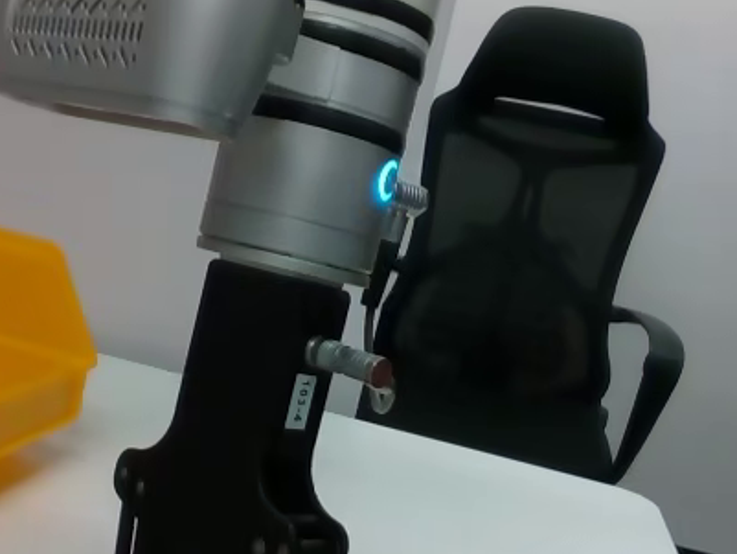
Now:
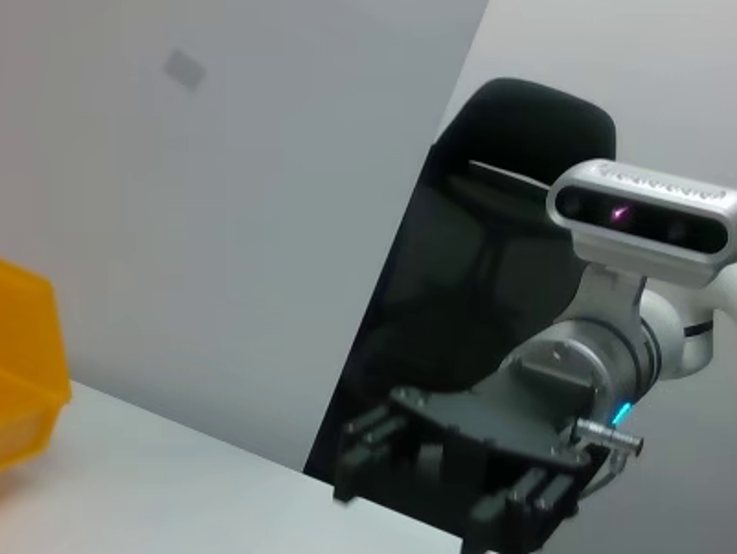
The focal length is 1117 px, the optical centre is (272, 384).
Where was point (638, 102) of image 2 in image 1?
[664, 12]
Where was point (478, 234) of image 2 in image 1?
[515, 171]
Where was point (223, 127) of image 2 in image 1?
hidden
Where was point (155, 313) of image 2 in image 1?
[181, 276]
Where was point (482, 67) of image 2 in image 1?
[497, 1]
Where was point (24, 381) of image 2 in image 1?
[47, 350]
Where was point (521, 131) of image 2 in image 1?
[545, 59]
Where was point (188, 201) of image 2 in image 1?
[198, 156]
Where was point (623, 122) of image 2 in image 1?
[651, 35]
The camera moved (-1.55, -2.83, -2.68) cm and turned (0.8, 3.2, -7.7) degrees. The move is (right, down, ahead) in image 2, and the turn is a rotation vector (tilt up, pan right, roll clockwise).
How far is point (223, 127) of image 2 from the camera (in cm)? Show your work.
Match in image 1: hidden, so can't triangulate
Estimated depth ≈ 87.5 cm
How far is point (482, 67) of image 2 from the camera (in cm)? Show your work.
Match in image 1: (497, 1)
Lens distortion: small
Corrected for the turn = (497, 1) rotated by (-0.8, -3.2, 7.7) degrees = (479, 51)
Parallax in y = 51 − 67 = -16 px
Pixels from centre = 51 − 384 = -333 px
Depth = (focal length × move down − pixels from centre × move ahead) / parallax = (1117 × (-2.83) − (-333) × (-2.68)) / (-16) = (-3161.11 − 892.44) / (-16) = -4053.55 / (-16) = 253.3 cm
